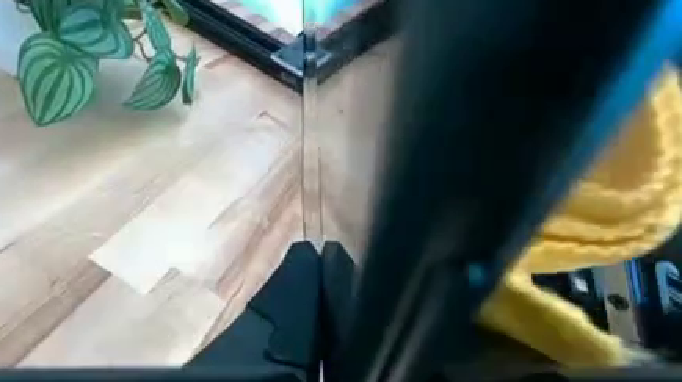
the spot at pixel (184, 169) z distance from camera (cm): 43
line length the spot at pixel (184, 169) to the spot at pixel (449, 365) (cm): 40
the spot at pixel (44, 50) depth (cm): 33
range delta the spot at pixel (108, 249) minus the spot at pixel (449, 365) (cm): 27
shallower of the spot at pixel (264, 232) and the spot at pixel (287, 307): spot at pixel (287, 307)
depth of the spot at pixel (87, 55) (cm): 35
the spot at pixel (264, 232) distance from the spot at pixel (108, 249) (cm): 13
